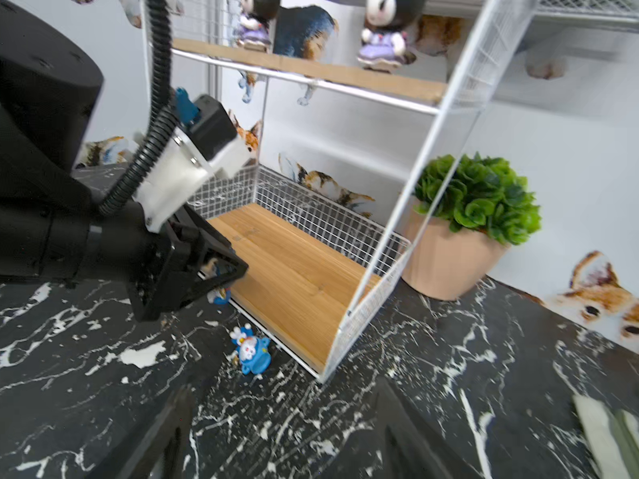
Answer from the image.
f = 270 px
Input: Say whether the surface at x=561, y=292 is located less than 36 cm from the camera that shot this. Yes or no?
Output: no
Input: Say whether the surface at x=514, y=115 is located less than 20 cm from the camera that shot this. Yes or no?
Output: no
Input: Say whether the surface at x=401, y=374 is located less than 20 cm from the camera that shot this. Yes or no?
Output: no
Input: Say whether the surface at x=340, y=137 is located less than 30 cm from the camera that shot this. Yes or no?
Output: no
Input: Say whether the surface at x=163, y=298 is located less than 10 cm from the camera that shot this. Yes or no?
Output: no
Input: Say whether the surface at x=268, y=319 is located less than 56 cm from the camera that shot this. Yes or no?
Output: yes
